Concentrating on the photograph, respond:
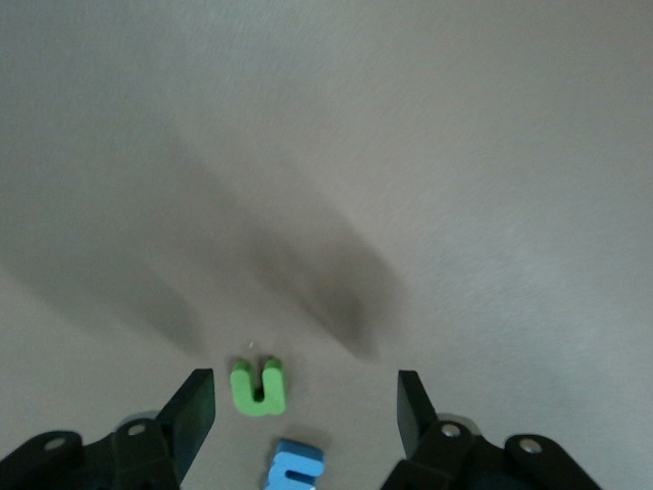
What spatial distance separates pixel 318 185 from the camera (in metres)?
0.16

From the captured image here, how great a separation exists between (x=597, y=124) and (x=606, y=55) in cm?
2.5

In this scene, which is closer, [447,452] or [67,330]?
[447,452]

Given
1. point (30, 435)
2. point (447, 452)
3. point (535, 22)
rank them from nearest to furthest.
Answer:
point (447, 452) < point (535, 22) < point (30, 435)

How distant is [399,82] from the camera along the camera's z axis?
154 millimetres

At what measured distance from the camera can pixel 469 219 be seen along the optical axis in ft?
0.55

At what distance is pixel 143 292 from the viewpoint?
17.4cm

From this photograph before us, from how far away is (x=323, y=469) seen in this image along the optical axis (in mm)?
196

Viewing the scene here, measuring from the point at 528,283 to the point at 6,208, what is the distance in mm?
226

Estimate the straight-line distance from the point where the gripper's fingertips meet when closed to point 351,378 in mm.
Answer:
28

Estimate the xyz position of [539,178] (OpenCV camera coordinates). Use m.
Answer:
(0.086, -0.029, 0.162)

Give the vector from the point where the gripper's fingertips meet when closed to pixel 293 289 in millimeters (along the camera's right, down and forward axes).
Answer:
(-6, -45, 9)

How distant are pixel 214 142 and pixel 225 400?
0.12 meters

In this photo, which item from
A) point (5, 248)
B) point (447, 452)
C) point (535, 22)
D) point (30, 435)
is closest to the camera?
point (447, 452)

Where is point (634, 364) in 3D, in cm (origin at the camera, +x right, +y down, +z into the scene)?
(14.1, 5.3, 18.1)

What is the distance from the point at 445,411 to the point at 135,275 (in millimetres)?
156

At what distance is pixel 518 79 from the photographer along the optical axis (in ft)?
0.50

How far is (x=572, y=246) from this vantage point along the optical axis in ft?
0.55

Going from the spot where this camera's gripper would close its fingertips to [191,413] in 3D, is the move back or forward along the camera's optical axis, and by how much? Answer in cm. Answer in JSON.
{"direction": "back", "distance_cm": 3.4}

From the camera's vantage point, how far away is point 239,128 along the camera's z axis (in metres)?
0.16

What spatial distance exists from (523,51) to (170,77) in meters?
0.14

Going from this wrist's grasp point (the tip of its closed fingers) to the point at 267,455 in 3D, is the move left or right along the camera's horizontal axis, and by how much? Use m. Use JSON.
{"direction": "left", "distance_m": 0.020}

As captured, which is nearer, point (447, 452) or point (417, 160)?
point (447, 452)

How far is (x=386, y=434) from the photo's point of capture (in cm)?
19.1

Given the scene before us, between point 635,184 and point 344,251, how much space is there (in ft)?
0.41

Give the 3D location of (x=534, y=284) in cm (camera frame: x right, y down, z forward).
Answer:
(9.0, 1.5, 17.2)

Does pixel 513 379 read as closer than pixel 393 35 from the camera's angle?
No
